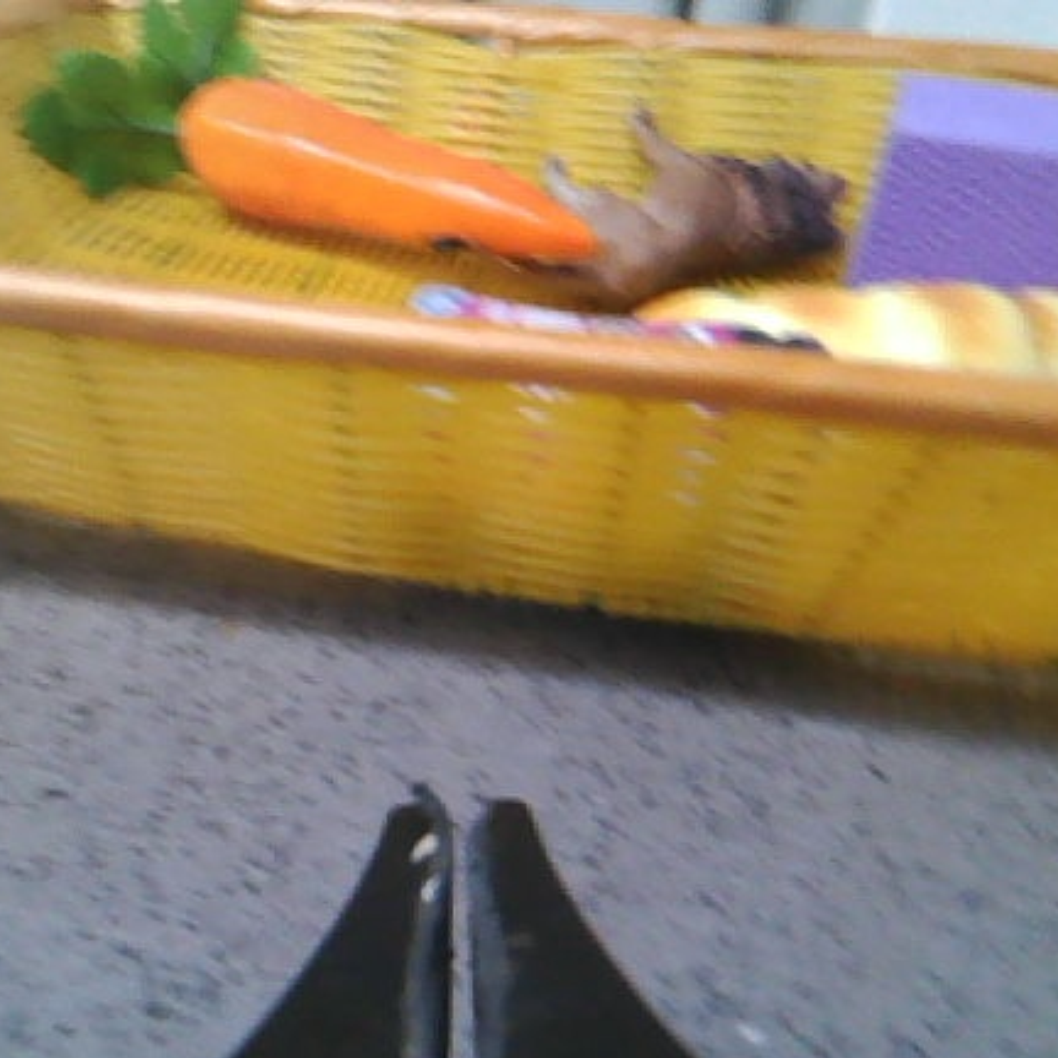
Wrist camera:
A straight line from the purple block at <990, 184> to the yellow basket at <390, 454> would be 21.5 centimetres long.
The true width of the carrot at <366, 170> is 3.2 centimetres.
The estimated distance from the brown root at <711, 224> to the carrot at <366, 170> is 10.6 centimetres.
